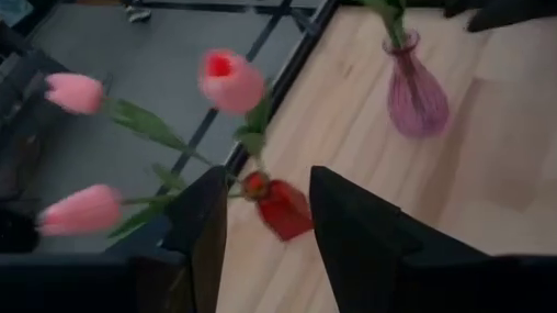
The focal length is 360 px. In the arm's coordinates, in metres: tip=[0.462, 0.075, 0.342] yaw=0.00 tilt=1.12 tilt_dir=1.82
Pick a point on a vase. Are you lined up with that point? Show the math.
Vase: pixel (418, 102)
Spot straight below the gripper: below the image
Gap right in the image ≈ 0.084 m
Gap up in the image ≈ 0.232 m
Image right, in the arm's axes = (cos(yaw), sin(yaw)) = (cos(0.00), sin(0.00)) = (1.000, 0.000)
Image up, in the arm's axes = (-sin(yaw), cos(yaw)) = (0.000, 1.000)
Move = gap right * image right + gap up * image up = 0.084 * (1.000, 0.000) + 0.232 * (0.000, 1.000) = (0.084, 0.232) m
Goal = tip + move = (0.462, 0.075) + (0.084, 0.232) = (0.546, 0.307) m
Length of the move = sqrt(0.084^2 + 0.232^2) = 0.247 m
Lined up (within 0.02 m)? 0.247 >= 0.02, so no
